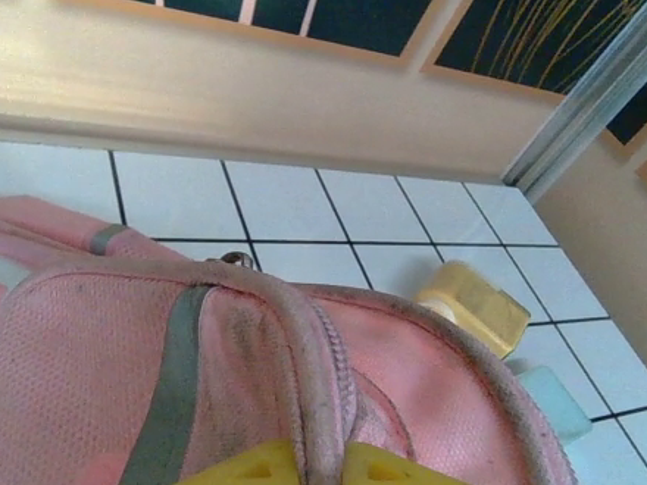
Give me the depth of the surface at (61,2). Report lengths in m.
0.415

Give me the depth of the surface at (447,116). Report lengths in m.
0.657

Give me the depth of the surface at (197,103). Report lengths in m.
0.521

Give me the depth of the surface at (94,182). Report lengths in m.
0.449

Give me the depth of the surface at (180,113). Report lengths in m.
0.521

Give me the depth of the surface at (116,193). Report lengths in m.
0.451

